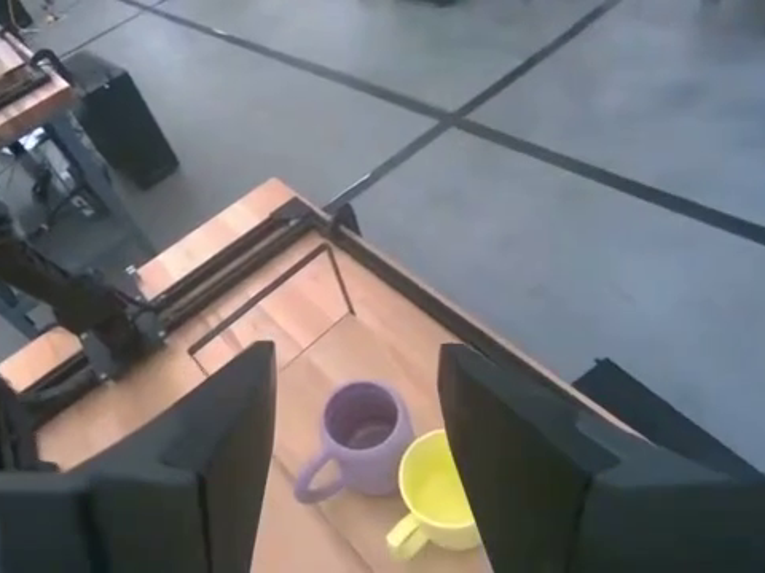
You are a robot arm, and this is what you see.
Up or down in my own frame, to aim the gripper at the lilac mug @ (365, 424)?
Down.
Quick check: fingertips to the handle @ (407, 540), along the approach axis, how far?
26.5 centimetres.
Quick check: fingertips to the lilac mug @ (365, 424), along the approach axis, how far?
35.6 centimetres.
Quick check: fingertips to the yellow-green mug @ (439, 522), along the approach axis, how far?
27.3 centimetres.
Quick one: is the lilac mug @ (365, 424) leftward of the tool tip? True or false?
False.
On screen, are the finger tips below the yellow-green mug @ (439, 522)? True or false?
False.
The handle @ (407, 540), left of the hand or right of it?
Right.
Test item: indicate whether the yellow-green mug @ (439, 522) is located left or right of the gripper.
Right.
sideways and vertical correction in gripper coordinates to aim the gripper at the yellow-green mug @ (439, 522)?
10.5 centimetres to the right, then 31.7 centimetres down.
